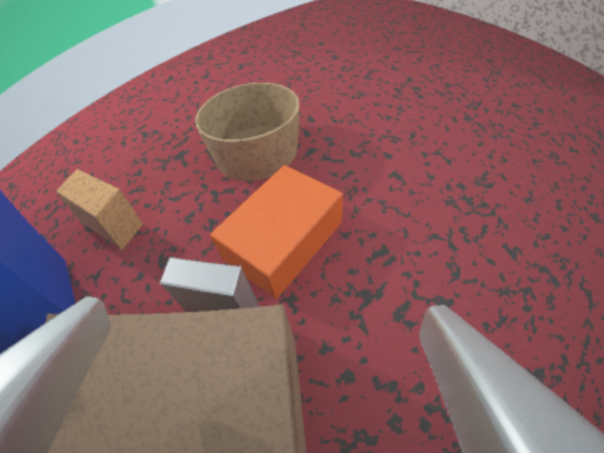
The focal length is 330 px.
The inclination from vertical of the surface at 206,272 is 89°.
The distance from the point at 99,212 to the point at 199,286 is 10.7 cm.
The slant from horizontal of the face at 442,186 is 0°.
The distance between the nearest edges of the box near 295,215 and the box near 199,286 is 1.1 cm.
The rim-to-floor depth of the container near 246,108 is 4.1 cm.
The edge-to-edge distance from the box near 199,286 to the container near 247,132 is 9.6 cm.
